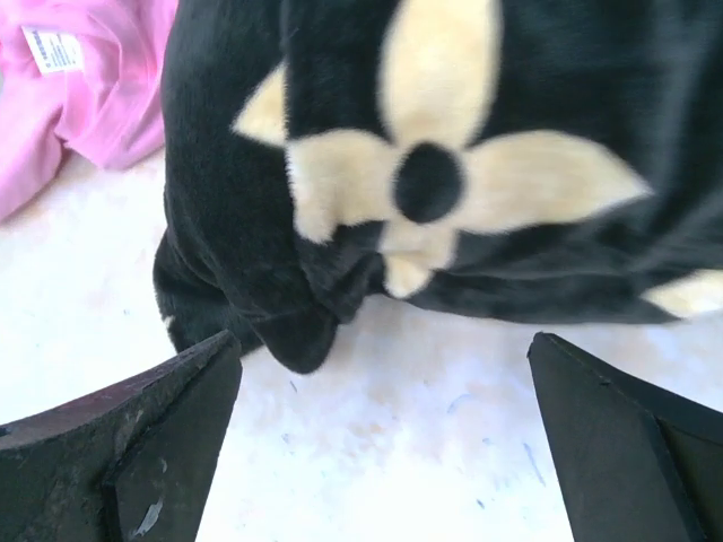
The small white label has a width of 0.03 meters.
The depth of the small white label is 0.32 meters.
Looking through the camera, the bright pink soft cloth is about 0.33 meters away.
